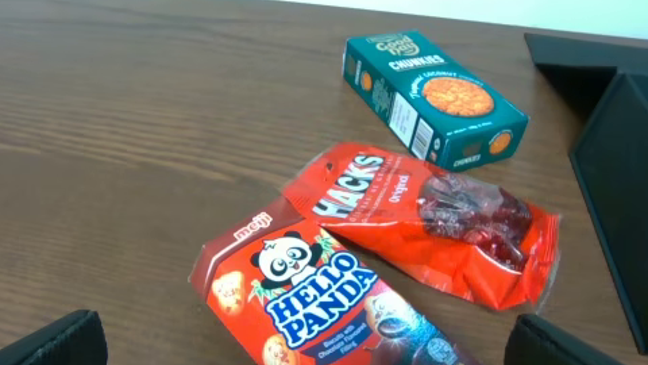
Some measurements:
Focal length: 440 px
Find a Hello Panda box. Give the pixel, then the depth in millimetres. (327, 322), 205 millimetres
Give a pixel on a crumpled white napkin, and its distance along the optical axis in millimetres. Not visible
